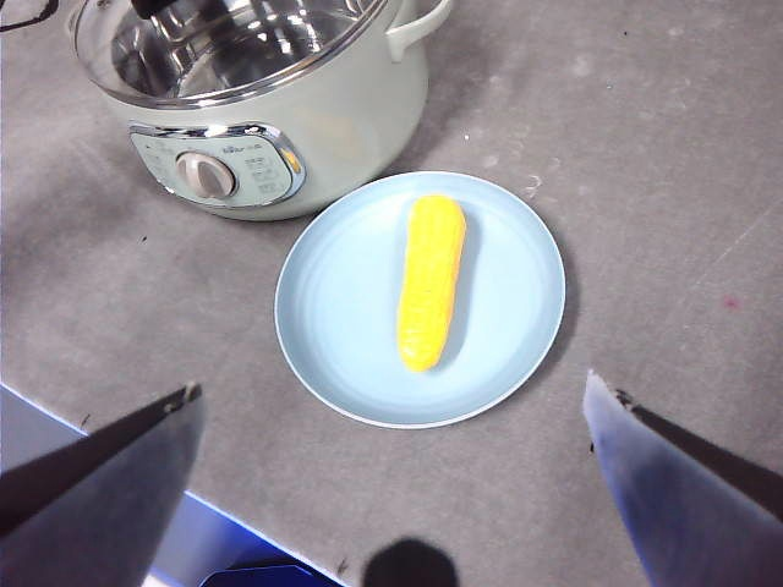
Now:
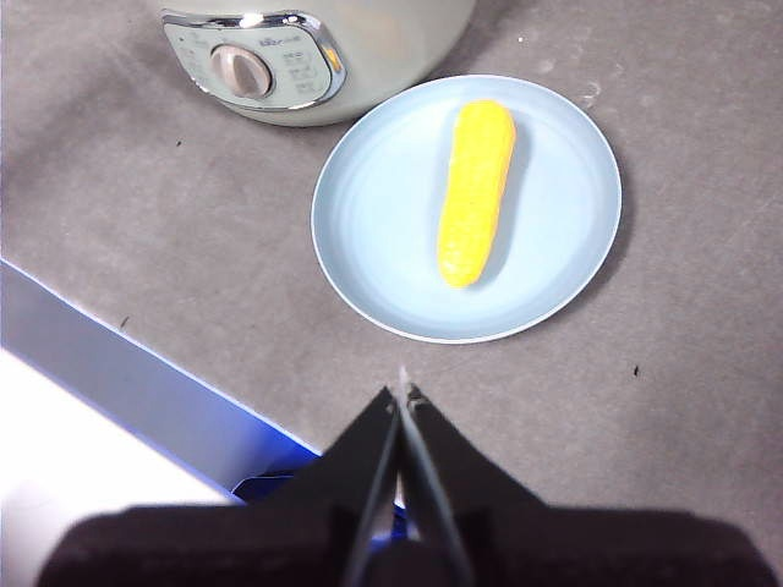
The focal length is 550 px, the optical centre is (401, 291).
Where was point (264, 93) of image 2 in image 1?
[228, 194]
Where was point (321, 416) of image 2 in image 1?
[286, 510]
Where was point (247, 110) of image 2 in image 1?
[212, 208]
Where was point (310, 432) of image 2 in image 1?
[275, 527]
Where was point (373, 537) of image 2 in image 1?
on the gripper
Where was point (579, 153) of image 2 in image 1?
[525, 240]
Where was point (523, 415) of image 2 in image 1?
[487, 497]
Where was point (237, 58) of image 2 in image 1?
[202, 163]
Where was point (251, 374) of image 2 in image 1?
[214, 469]
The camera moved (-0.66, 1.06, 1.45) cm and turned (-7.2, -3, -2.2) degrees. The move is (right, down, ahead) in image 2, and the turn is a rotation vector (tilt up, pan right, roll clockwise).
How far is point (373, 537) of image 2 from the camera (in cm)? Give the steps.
In image 1: it moves with the camera, so can't triangulate
Estimated depth ≈ 9.1 cm
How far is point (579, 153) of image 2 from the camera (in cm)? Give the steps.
In image 1: (525, 240)
Lens distortion: small
With the camera's turn undone = (525, 240) rotated by (7.2, 3, 2.2) degrees = (562, 173)
Disparity in y = 173 - 153 = 20 px
Pixels from centre = 173 - 291 = -118 px
Depth = (focal length · move down - pixels from centre · move ahead) / disparity = (550 · 1.06 - (-118) · 1.45) / 20 = (583 - (-171.1)) / 20 = 754.1 / 20 = 37.7 cm
